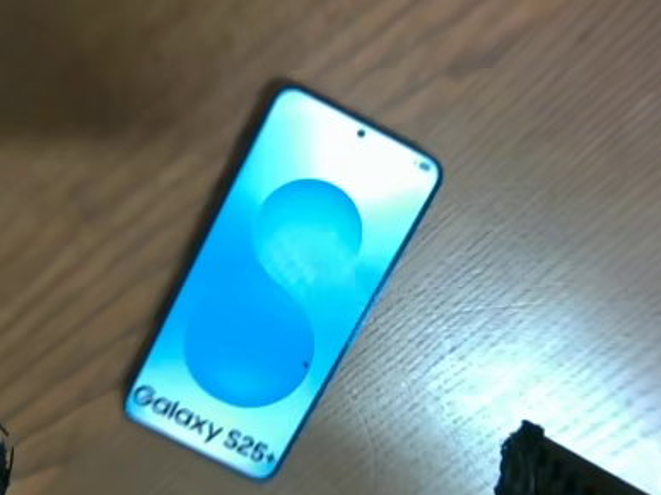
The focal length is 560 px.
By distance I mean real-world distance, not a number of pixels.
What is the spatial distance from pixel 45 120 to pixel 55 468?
0.152m

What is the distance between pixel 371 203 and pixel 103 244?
0.110 meters

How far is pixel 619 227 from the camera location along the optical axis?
247 millimetres

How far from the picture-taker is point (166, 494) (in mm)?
239

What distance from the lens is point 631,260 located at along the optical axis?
0.250 meters

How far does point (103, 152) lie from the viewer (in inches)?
8.45

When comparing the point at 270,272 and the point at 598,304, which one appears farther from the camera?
the point at 598,304

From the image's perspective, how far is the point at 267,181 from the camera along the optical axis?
0.711 feet

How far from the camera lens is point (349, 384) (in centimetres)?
24.2

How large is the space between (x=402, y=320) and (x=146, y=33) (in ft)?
0.511

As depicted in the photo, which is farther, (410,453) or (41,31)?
(410,453)

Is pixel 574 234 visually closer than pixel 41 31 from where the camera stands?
No

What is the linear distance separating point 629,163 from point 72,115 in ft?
0.738

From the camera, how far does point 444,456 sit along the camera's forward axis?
0.829 ft

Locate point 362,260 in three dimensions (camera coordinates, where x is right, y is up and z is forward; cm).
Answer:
(1.2, -0.5, 22.6)

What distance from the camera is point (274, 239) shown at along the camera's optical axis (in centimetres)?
22.0

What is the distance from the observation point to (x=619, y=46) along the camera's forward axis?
236 mm

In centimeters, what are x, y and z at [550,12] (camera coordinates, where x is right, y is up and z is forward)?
(8.3, 9.0, 23.0)

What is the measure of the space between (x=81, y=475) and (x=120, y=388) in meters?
0.046

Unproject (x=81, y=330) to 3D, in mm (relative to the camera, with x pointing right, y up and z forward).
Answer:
(-106, -35, 223)

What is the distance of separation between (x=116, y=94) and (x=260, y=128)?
0.059m
